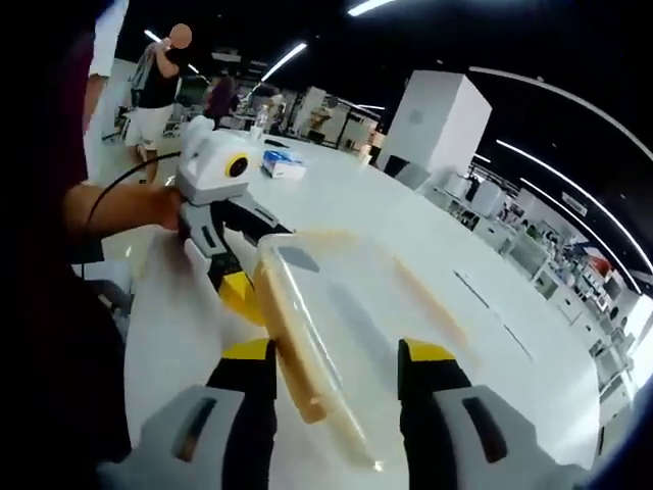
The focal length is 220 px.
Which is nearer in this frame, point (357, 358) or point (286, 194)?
point (357, 358)

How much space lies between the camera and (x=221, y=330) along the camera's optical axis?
0.17m

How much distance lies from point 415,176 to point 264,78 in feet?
19.21

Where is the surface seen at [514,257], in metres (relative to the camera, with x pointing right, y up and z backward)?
(1.769, -0.094, -1.642)

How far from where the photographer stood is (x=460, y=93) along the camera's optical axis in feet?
7.10

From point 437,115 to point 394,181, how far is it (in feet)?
7.06

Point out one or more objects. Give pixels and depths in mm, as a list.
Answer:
- small blue-and-white carton (283,163): 580 mm
- box (352,307): 261 mm

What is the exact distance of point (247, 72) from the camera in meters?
4.37

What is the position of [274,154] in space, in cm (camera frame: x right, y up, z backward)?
(-20.2, 29.7, -61.7)

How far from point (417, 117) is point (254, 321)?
360.6 centimetres

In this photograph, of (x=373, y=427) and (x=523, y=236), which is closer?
(x=373, y=427)

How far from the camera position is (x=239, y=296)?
6.06 inches

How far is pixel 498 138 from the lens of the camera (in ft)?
11.73

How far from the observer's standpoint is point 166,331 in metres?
0.14

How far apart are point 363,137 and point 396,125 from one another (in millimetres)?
2609

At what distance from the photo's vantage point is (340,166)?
1.12m

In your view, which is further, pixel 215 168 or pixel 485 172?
pixel 485 172

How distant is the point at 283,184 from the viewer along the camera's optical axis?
56.8cm
